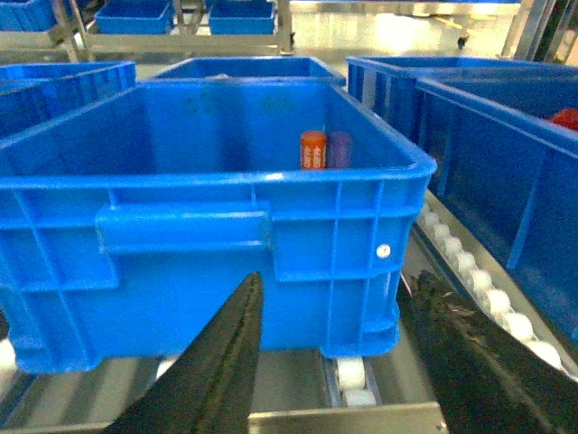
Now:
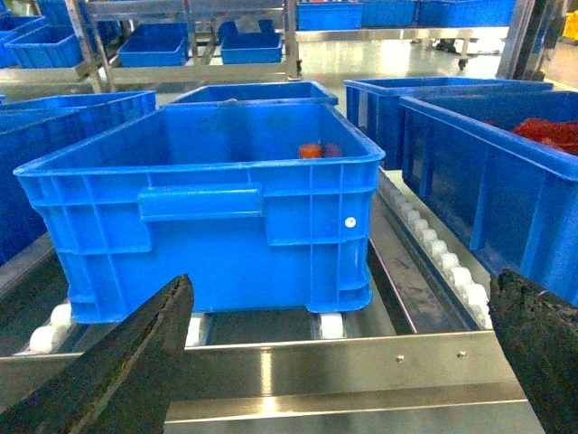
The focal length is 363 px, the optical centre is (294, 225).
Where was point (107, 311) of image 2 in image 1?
[62, 356]
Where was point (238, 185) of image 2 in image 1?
[238, 205]
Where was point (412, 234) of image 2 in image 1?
[431, 242]
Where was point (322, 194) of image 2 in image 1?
[352, 218]
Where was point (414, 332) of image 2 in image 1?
hidden
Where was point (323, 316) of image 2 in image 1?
[341, 361]
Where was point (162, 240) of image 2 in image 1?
[133, 272]
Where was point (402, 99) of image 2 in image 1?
[420, 82]
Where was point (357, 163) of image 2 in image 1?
[402, 178]
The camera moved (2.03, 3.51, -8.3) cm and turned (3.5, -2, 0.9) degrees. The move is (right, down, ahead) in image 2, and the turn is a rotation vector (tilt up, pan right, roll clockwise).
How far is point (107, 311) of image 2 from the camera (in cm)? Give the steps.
Match in image 1: (62, 356)
Lens distortion: small
Corrected for the turn = (62, 356) rotated by (-3.5, 2, -0.9) degrees = (76, 382)
Parallax in y = 382 − 311 = 71 px
Pixels from centre = 382 − 225 = 157 px
Depth = (focal length × move down − pixels from centre × move ahead) ÷ parallax = (363 × 3.51 − 157 × (-8.3)) ÷ 71 = (1274.13 − (-1303.1)) ÷ 71 = 2577.23 ÷ 71 = 36.3 cm
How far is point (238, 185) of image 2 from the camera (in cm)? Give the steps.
Match in image 1: (238, 205)
Lens distortion: small
Corrected for the turn = (238, 205) rotated by (-3.5, 2, -0.9) degrees = (251, 228)
Parallax in y = 228 − 185 = 43 px
Pixels from centre = 228 − 225 = 3 px
Depth = (focal length × move down − pixels from centre × move ahead) ÷ parallax = (363 × 3.51 − 3 × (-8.3)) ÷ 43 = (1274.13 − (-24.9)) ÷ 43 = 1299.03 ÷ 43 = 30.2 cm
